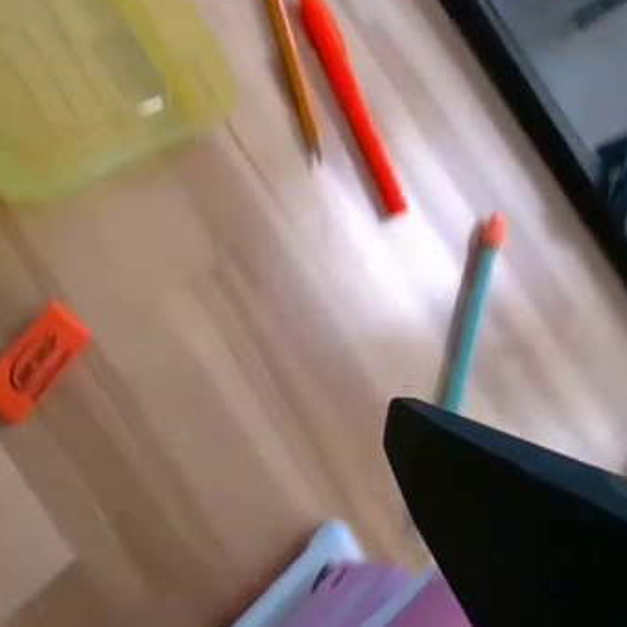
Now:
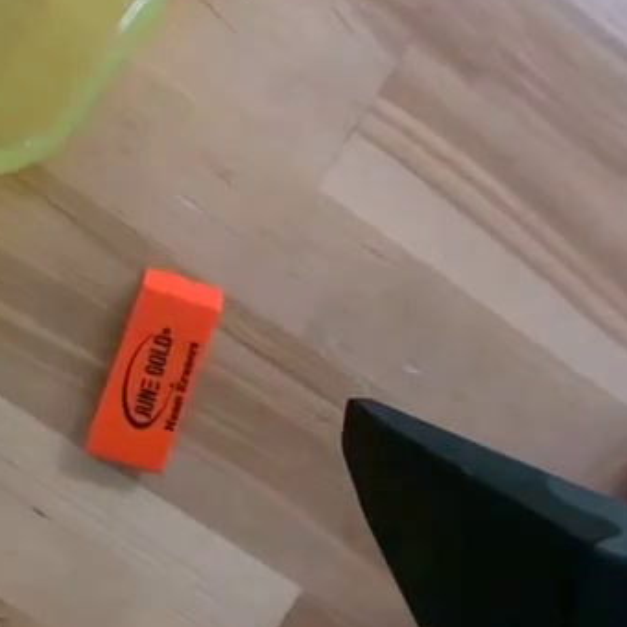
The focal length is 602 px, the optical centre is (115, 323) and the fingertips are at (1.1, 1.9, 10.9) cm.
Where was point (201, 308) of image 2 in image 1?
[79, 333]
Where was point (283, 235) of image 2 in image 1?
[135, 319]
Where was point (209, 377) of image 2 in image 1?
[65, 384]
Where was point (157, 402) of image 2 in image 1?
[32, 379]
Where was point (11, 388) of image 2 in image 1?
out of view
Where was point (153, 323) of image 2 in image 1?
[48, 328]
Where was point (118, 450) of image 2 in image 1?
out of view
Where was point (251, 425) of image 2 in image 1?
[80, 426]
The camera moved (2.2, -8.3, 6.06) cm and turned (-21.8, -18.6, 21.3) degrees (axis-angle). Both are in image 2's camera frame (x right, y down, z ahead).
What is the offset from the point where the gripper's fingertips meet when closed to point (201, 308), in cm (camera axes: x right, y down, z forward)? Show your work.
Same point in image 1: (79, 333)
Lens distortion: small
With the camera's turn undone = (79, 333) rotated by (21.8, 18.6, -21.3) degrees = (241, 68)
Shift in y = 68 - 308 = -240 px
Pixels from centre = 68 - 323 = -255 px
Depth = (focal length × move down - pixels from centre × move ahead) / shift = (602 × (-8.3) - (-255) × 6.06) / (-240) = (-4996.6 - (-1545.3)) / (-240) = -3451.3 / (-240) = 14.4 cm
Right of the camera = (x - centre x) × depth / focal length = (201 - 115) × 14.4 / 602 = 2.1 cm
Down from the camera = (y - centre y) × depth / focal length = (308 - 323) × 14.4 / 602 = -0.4 cm
From the fingertips = (right, down, depth) - fingertips = (2.1, -0.4, 14.4) - (1.1, 1.9, 10.9) = (1.0, -2.3, 3.5) cm
Would closing now pinch that exact spot? no
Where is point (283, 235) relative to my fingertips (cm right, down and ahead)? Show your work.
Same point in image 1: (135, 319)
Lens distortion: small
With the camera's turn undone = (135, 319) rotated by (21.8, 18.6, -21.3) degrees = (298, 24)
Shift in y = 24 - 235 = -211 px
Pixels from centre = 24 - 323 = -299 px
Depth = (focal length × move down - pixels from centre × move ahead) / shift = (602 × (-8.3) - (-299) × 6.06) / (-211) = (-4996.6 - (-1811.94)) / (-211) = -3184.66 / (-211) = 15.1 cm
Right of the camera = (x - centre x) × depth / focal length = (283 - 115) × 15.1 / 602 = 4.2 cm
Down from the camera = (y - centre y) × depth / focal length = (235 - 323) × 15.1 / 602 = -2.2 cm
From the fingertips = (right, down, depth) - fingertips = (4.2, -2.2, 15.1) - (1.1, 1.9, 10.9) = (3.1, -4.1, 4.2) cm
Would closing now pinch that exact spot? no
